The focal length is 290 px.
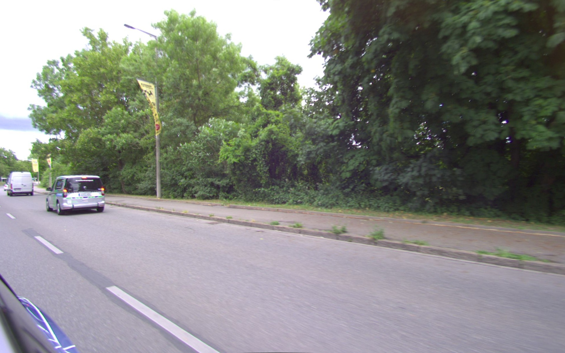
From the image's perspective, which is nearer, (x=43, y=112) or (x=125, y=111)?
(x=125, y=111)

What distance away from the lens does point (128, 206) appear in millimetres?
16539

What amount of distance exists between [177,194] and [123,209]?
15.6ft

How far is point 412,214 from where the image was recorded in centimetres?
924

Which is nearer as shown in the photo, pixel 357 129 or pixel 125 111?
pixel 357 129

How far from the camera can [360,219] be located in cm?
906

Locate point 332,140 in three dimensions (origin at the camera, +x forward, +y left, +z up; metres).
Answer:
(12.32, -2.26, 1.44)

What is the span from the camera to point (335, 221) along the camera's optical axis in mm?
8708

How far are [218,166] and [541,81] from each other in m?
15.9

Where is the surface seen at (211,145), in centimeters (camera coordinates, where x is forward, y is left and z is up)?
(1864, 423, 184)

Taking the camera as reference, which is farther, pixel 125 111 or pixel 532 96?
pixel 125 111

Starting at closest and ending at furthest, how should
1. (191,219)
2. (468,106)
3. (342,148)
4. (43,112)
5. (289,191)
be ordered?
(468,106)
(191,219)
(342,148)
(289,191)
(43,112)

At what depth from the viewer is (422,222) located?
26.6ft

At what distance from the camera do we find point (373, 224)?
8098 millimetres

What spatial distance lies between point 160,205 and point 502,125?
14334 mm

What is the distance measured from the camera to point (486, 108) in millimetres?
7362

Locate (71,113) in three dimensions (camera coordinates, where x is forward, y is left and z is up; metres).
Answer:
(26.82, 18.86, 5.52)

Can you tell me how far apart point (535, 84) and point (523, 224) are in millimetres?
3233

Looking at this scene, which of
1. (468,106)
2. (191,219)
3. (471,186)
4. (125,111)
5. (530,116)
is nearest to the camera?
(530,116)

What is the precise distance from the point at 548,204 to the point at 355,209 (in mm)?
5744

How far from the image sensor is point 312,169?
1784 centimetres

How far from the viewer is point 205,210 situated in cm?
1266

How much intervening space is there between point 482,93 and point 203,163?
1389 centimetres
